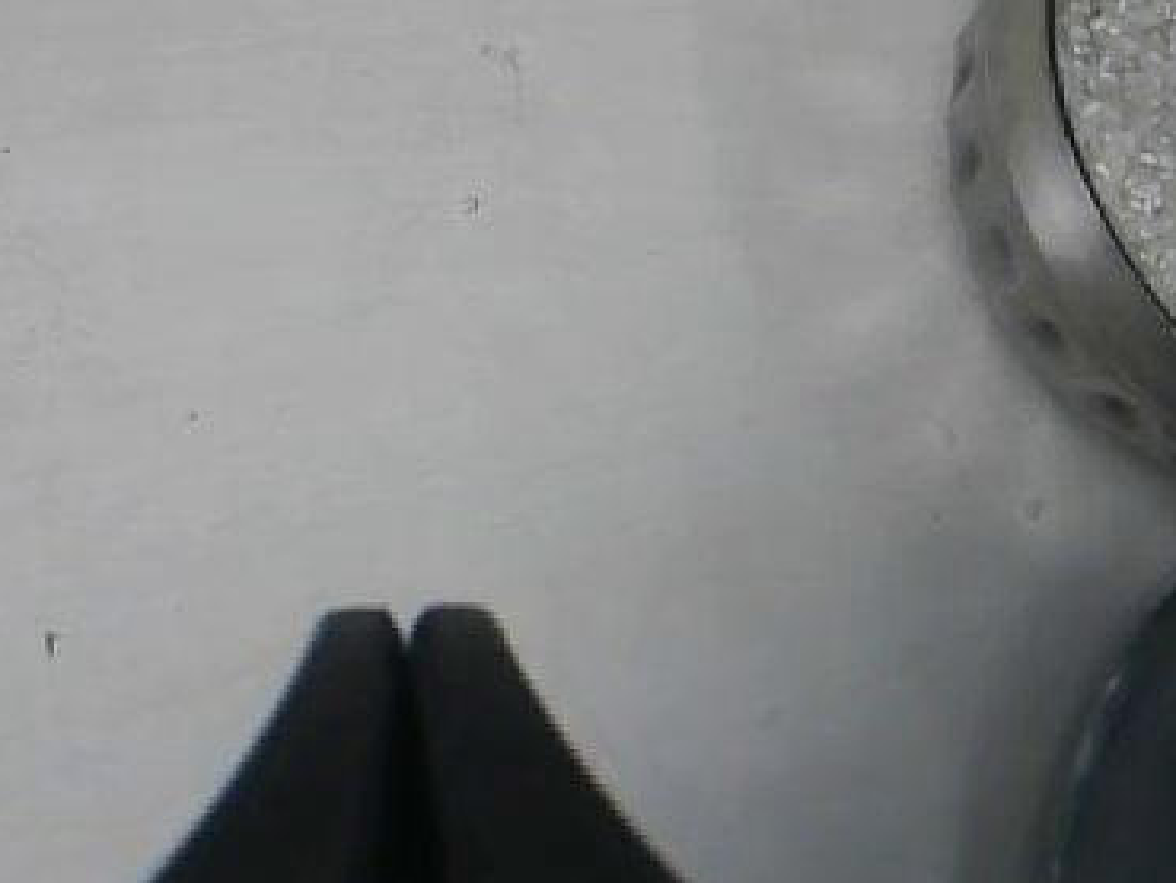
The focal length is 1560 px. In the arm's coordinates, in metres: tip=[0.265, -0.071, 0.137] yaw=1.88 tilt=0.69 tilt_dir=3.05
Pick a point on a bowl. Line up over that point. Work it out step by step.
Bowl: at (1034, 256)
Spot straight below the gripper: (121, 736)
Offset right in the picture ≈ 0.149 m
Offset up in the picture ≈ 0.082 m
Picture right, in the arm's axes = (cos(yaw), sin(yaw)) = (cos(1.88), sin(1.88)) = (-0.304, 0.953)
Picture up, in the arm's axes = (-sin(yaw), cos(yaw)) = (-0.953, -0.304)
Move = offset right · picture right + offset up · picture up = 0.149 · (-0.304, 0.953) + 0.082 · (-0.953, -0.304) = (-0.123, 0.117) m
Goal = tip + move = (0.265, -0.071) + (-0.123, 0.117) = (0.142, 0.046) m
Length of the move = √((-0.123)² + 0.117²) = 0.170 m
Lined up already (within 0.02 m)? 0.170 ≥ 0.02, so no
